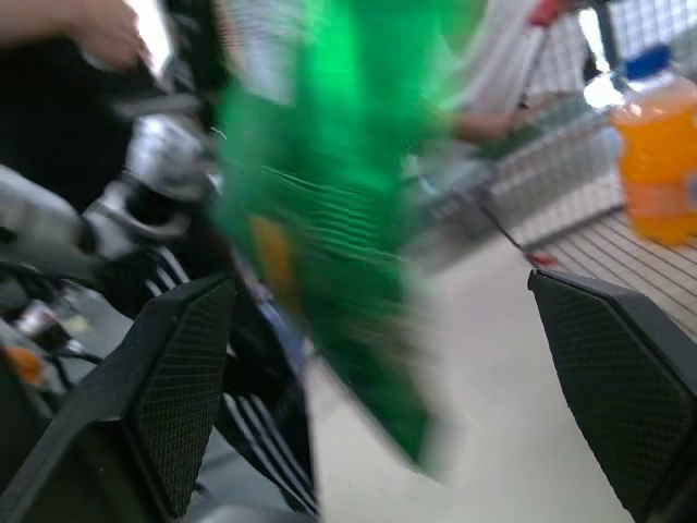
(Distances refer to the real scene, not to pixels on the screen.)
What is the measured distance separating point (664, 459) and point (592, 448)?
0.063 feet

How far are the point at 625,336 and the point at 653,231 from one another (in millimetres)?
360

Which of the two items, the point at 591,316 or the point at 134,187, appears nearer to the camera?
the point at 591,316

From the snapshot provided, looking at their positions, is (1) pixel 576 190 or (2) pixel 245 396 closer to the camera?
(1) pixel 576 190

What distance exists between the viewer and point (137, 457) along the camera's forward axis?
58mm

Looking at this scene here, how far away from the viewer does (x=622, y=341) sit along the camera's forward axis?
70mm

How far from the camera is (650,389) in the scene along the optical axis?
6.4 centimetres

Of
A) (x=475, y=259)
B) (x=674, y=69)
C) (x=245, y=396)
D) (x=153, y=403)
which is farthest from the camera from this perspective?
(x=245, y=396)

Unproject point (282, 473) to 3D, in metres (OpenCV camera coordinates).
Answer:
(-0.133, 0.460, 0.926)

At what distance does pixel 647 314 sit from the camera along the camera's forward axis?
7.0 cm

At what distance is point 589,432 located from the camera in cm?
8.1

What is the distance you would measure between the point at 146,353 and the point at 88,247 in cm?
36.8

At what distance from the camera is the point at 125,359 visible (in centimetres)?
6.4

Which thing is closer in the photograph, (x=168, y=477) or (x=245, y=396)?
(x=168, y=477)

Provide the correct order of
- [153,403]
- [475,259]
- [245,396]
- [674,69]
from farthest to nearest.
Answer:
[245,396]
[475,259]
[674,69]
[153,403]

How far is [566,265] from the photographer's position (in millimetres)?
397

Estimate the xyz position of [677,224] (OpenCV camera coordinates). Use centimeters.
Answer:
(26.9, -2.9, 34.3)

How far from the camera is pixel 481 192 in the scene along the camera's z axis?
0.495m

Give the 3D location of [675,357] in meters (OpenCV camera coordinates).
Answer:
(0.048, 0.014, 0.062)

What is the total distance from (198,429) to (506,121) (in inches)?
37.27

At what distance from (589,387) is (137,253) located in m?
0.407

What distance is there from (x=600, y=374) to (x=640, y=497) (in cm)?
1.9

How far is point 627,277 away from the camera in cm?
35.1
